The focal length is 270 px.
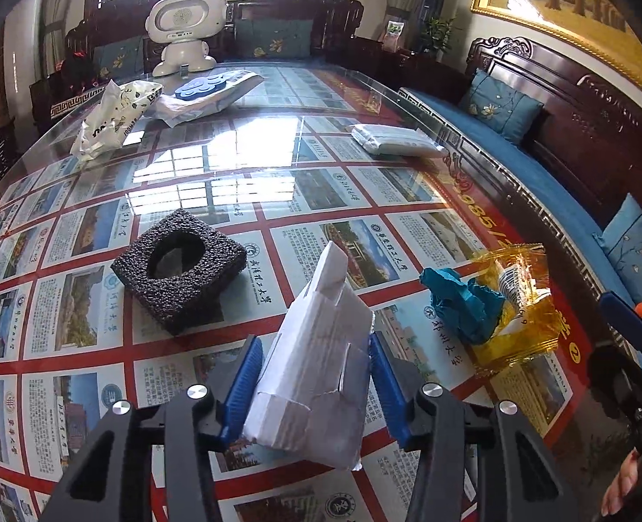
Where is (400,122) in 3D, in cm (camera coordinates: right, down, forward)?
(15.4, -26.8, 45.5)

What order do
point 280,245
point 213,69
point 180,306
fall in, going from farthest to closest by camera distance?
1. point 213,69
2. point 280,245
3. point 180,306

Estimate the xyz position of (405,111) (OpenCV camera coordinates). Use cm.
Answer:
(20.0, -35.3, 53.8)

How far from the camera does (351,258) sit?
195 millimetres

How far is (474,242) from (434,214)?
51mm

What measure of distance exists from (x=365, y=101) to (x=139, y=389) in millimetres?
622

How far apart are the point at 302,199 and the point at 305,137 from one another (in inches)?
5.51

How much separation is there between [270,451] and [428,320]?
0.423 ft

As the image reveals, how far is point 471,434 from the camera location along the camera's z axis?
5.9 cm

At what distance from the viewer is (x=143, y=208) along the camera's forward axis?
0.194m

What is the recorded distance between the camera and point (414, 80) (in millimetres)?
1192

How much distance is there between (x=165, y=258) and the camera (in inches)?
6.48

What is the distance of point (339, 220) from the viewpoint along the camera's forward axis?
0.220m

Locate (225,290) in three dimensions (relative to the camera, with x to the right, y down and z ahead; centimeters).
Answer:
(-5.9, 1.8, 15.8)

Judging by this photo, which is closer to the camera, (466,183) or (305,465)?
(305,465)

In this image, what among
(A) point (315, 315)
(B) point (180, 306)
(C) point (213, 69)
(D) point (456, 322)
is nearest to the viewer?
(A) point (315, 315)

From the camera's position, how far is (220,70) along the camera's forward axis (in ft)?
2.069

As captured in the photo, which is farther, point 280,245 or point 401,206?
point 401,206

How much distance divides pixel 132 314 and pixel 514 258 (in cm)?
25.6

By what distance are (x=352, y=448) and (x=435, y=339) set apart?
0.104 metres

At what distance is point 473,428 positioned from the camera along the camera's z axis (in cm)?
6.0

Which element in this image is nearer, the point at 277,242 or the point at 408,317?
the point at 408,317

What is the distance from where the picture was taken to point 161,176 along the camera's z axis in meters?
0.225
